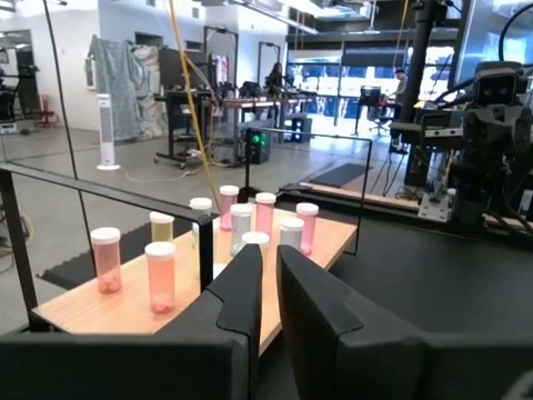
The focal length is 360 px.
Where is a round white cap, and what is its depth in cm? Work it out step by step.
Pixel: (106, 235)
Edge pixels: (90, 235), (120, 235)
Apparent size = 120 − 90 = 30 px
Real size ≈ 2.8 cm
Depth = focal length × real size / apparent size = 360 × 2.8 / 30 = 33.6 cm
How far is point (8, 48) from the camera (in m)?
4.918
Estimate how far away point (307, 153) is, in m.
5.145
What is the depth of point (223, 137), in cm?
505.0
